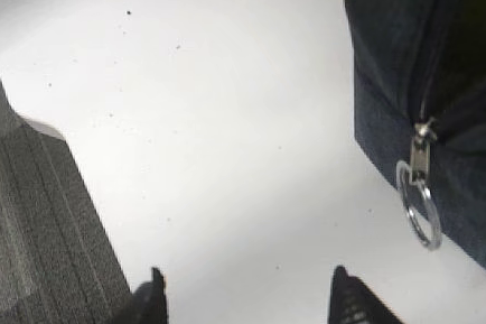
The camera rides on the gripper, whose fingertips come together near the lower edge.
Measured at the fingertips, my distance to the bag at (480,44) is 8.9 centimeters.
